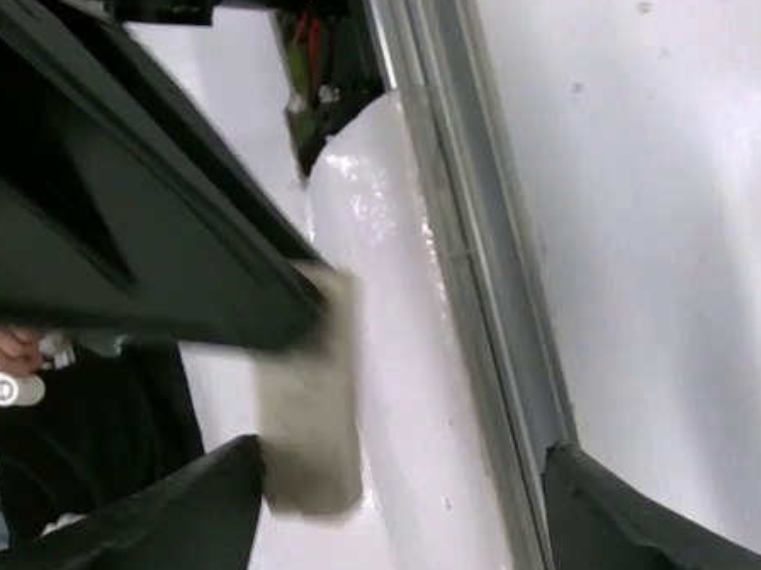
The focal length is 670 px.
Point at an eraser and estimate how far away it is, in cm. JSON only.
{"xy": [311, 406], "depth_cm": 13.5}
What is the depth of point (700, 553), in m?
0.083
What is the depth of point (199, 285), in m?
0.120
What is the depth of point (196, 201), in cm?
11.6
